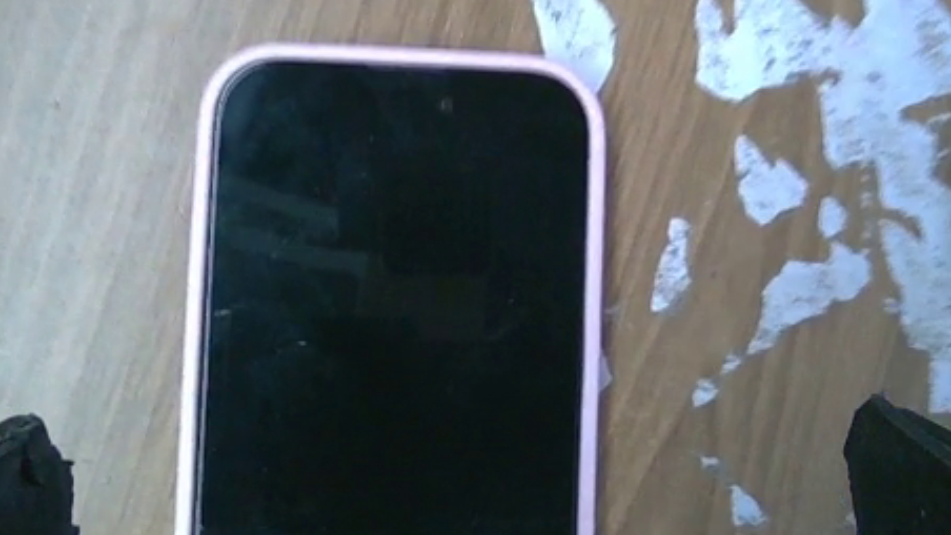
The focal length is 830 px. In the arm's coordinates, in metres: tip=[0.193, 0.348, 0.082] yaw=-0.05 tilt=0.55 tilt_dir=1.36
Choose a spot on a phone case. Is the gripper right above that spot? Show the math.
Phone case: pixel (314, 55)
Going straight down, the gripper lands at: (431, 381)
Gap right in the image: about -0.021 m
Gap up in the image: about 0.060 m
Image right, in the arm's axes = (cos(yaw), sin(yaw)) = (cos(-0.05), sin(-0.05)) = (0.999, -0.050)
Image up, in the arm's axes = (-sin(yaw), cos(yaw)) = (0.050, 0.999)
Move = gap right * image right + gap up * image up = -0.021 * (0.999, -0.050) + 0.060 * (0.050, 0.999) = (-0.018, 0.061) m
New position = tip + move = (0.193, 0.348) + (-0.018, 0.061) = (0.175, 0.409) m
Length of the move = sqrt((-0.018)^2 + 0.061^2) = 0.064 m
Lined up (within 0.02 m)? 0.064 >= 0.02, so no
